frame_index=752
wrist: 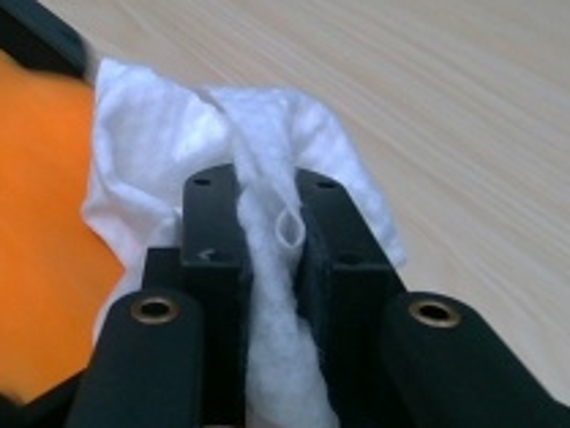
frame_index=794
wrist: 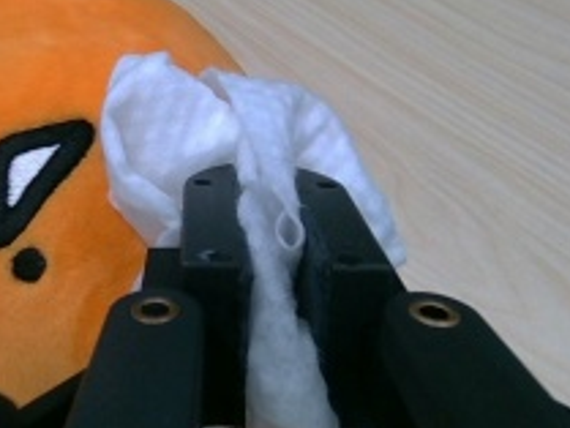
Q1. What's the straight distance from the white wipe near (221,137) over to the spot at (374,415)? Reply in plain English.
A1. A straight line from the white wipe near (221,137) to the spot at (374,415) would be 56 mm long.

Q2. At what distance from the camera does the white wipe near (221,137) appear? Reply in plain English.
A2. The distance between the lens and the white wipe near (221,137) is 110 mm.

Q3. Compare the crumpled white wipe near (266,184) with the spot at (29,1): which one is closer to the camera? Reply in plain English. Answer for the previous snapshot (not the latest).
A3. Checking the crumpled white wipe near (266,184) against the spot at (29,1), the one with less depth is the crumpled white wipe near (266,184).

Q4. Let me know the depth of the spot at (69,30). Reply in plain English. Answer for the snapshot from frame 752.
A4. The spot at (69,30) sits 150 mm from the camera.

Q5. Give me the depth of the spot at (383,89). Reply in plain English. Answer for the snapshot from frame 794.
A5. The distance between the lens and the spot at (383,89) is 268 mm.

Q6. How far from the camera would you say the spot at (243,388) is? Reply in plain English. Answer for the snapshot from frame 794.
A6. The distance from the camera to the spot at (243,388) comes out to 82 mm.

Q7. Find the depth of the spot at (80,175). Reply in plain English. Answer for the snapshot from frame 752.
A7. Seen from the camera, the spot at (80,175) lies at a depth of 112 mm.

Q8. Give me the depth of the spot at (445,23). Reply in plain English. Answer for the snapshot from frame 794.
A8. The spot at (445,23) is at a depth of 303 mm.

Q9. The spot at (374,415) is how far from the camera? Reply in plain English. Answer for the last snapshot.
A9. The camera sees the spot at (374,415) at a depth of 78 mm.

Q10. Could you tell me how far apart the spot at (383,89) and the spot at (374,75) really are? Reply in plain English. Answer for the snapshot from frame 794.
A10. The segment joining the spot at (383,89) and the spot at (374,75) has a length of 9 mm.

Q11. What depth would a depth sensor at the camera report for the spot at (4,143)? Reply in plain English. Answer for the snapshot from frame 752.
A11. Seen from the camera, the spot at (4,143) lies at a depth of 111 mm.

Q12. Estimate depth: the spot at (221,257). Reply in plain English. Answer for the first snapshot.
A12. Relative to the camera, the spot at (221,257) sits at a depth of 77 mm.

